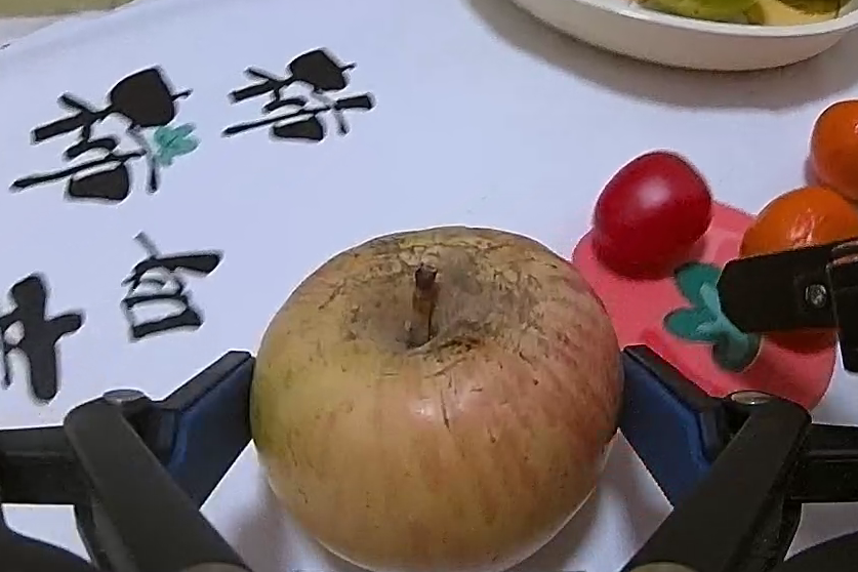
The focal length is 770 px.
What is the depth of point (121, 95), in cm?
26.8
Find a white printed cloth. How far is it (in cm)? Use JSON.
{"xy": [450, 115], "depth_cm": 25.7}
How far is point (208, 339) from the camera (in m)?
0.196
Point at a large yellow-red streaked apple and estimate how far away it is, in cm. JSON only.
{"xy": [437, 392], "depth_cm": 11.3}
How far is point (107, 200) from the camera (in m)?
0.231
